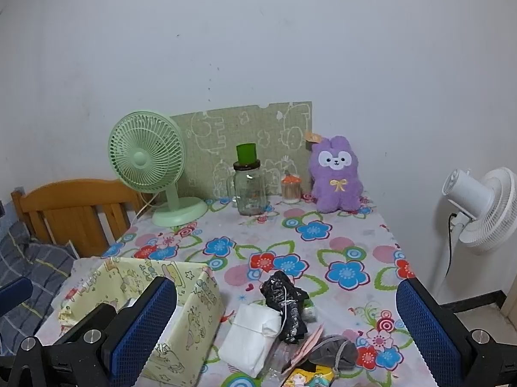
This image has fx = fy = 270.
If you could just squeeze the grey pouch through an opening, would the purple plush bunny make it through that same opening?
No.
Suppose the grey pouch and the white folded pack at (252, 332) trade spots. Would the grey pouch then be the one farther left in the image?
Yes.
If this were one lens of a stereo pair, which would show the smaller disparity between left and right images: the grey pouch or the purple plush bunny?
The purple plush bunny.
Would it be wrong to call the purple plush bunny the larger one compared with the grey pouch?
No.
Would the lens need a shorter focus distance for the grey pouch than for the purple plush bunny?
Yes.
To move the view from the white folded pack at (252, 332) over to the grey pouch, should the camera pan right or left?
Right.
